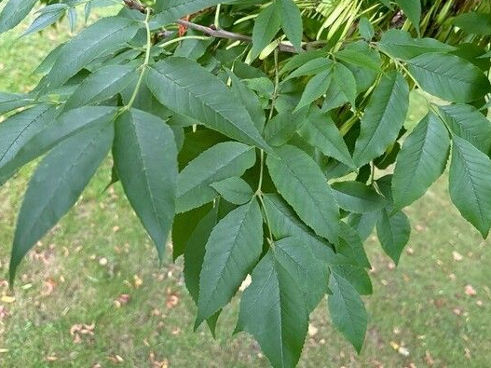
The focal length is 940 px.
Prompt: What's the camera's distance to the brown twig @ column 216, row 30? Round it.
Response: 79 cm

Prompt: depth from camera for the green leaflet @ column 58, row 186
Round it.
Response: 52 cm

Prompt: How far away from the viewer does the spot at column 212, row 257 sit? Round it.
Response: 67 cm

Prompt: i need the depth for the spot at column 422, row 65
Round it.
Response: 75 cm

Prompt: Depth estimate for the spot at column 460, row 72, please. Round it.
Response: 74 cm

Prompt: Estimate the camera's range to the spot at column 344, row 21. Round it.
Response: 86 cm

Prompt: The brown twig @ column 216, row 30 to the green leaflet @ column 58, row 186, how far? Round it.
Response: 29 cm

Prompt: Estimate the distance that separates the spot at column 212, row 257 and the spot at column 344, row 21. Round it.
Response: 29 cm

